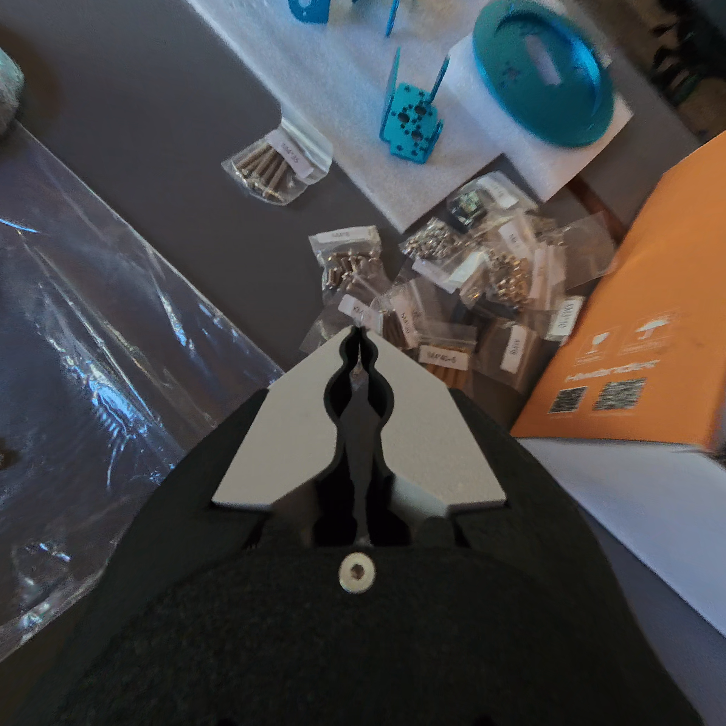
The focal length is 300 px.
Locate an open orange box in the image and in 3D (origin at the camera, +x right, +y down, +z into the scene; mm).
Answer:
(628, 314), at (143, -26, 164)

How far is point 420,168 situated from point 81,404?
0.225 metres

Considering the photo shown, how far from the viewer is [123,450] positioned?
132mm

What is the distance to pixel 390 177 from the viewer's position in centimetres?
19.1

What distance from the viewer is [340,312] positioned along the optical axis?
16.6cm

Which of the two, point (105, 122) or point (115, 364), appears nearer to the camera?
point (115, 364)

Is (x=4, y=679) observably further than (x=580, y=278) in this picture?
No

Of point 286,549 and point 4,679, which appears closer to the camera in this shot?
point 286,549

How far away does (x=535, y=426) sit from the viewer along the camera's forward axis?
16.0 cm

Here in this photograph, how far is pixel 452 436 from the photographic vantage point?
0.079m

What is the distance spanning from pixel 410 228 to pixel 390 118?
0.074m

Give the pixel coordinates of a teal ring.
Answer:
(542, 78)

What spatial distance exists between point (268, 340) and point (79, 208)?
0.109 m

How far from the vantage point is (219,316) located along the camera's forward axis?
15.3 cm

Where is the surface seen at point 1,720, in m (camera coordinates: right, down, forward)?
(-0.128, 0.126, 0.108)

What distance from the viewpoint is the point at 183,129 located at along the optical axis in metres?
0.168

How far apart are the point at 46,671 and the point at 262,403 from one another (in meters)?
0.136

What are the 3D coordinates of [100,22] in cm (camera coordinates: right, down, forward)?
(-14.6, -18.8, 16.9)

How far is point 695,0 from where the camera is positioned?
23.74 inches
